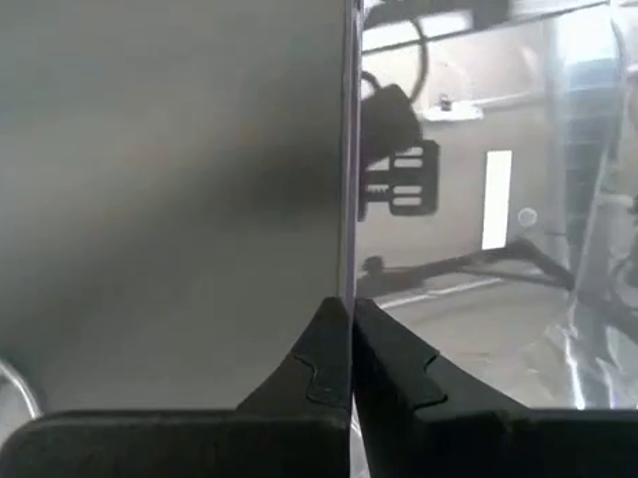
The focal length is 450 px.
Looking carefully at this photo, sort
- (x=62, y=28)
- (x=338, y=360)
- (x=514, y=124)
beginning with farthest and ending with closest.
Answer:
1. (x=514, y=124)
2. (x=62, y=28)
3. (x=338, y=360)

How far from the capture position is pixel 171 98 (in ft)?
0.532

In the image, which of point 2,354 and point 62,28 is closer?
point 62,28

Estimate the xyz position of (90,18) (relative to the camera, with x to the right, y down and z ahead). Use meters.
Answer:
(-0.080, -0.077, 0.153)

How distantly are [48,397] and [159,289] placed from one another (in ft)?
0.256

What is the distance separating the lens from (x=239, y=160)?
0.170 meters

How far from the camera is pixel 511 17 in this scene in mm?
172

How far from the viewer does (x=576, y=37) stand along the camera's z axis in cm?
17.4

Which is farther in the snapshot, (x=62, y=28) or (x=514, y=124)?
(x=514, y=124)

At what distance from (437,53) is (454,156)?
0.041 m

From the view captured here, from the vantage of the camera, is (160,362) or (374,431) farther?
(160,362)

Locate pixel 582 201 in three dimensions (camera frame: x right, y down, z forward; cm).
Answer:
(11.1, -1.6, 19.1)

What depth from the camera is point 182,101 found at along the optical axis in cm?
16.3

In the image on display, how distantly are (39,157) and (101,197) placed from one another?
27mm

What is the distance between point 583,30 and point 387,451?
7.04 inches

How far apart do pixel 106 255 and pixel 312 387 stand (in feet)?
0.477

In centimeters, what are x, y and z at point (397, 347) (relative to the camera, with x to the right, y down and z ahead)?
(1.3, 1.9, 7.7)

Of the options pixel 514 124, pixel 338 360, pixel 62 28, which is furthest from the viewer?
pixel 514 124

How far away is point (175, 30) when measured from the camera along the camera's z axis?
0.511 feet

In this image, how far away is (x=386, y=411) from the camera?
2.75 inches

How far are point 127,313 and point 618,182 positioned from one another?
0.705 ft

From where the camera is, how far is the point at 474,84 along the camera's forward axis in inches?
6.96

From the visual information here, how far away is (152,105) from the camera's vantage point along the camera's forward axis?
0.163 m
